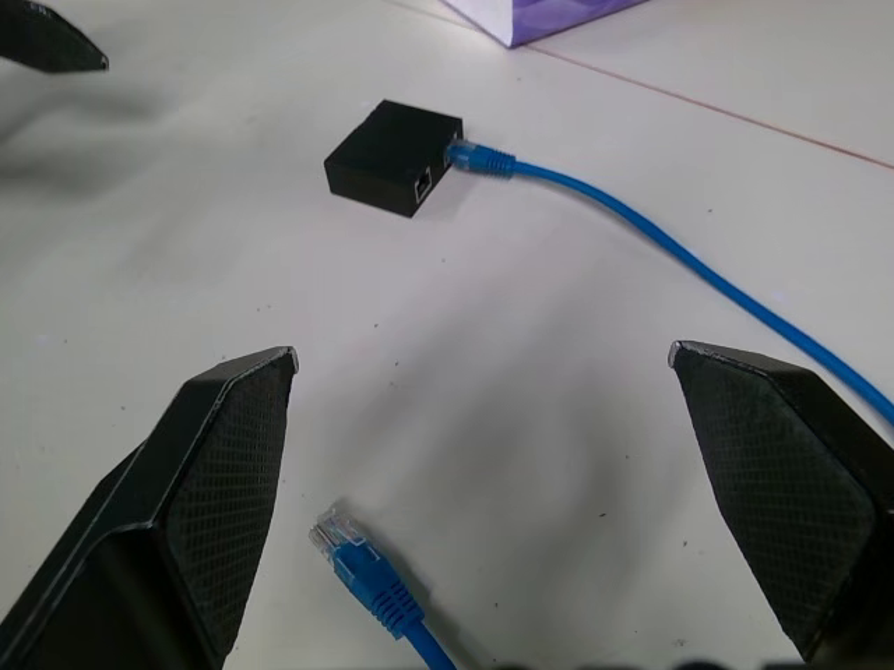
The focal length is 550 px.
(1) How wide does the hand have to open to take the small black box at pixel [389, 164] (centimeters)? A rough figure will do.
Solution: 5 cm
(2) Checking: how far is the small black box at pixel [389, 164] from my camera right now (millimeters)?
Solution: 236 mm
